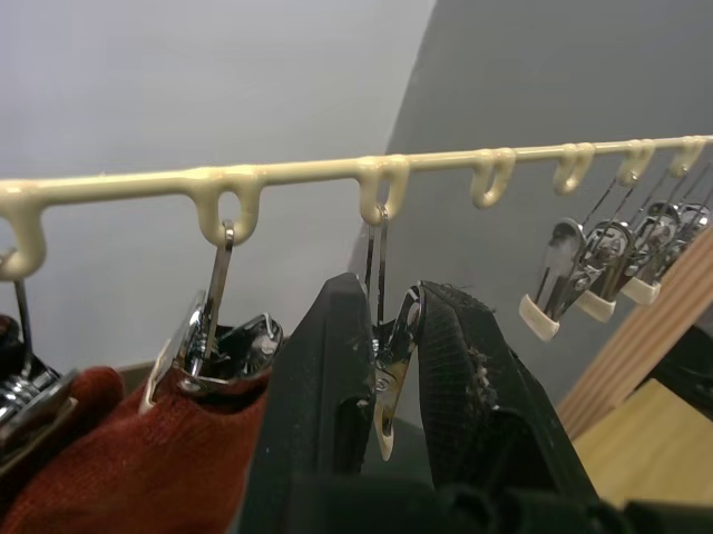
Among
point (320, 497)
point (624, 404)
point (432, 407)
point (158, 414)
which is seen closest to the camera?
point (320, 497)

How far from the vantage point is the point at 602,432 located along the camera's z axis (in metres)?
0.47

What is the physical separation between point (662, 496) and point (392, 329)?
1.520 feet

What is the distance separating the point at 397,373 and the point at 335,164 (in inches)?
2.13

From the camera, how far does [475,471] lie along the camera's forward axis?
0.07 meters

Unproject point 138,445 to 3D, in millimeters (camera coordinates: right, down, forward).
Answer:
(-64, 54, 128)

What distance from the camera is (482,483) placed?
0.220 feet

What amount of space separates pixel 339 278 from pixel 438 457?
0.04 meters

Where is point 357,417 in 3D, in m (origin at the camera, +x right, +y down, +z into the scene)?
(0.000, 0.022, 0.063)

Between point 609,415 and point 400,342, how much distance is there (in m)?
0.51

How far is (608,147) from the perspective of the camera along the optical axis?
158 millimetres

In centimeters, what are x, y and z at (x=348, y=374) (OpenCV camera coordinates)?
(-0.1, 1.7, 6.7)

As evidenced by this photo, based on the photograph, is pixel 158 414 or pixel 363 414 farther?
pixel 158 414

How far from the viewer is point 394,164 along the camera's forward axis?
107 millimetres

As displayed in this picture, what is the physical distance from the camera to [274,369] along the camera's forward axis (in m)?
0.07

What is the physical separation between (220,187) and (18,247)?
0.146 feet

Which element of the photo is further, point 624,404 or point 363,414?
point 624,404

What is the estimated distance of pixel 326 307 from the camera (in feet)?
0.27

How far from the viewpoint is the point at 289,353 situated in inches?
2.89

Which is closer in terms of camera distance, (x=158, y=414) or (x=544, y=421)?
(x=544, y=421)

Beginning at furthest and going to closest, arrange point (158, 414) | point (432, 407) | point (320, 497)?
1. point (158, 414)
2. point (432, 407)
3. point (320, 497)

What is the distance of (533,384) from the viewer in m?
0.07

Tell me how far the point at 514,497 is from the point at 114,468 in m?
0.12
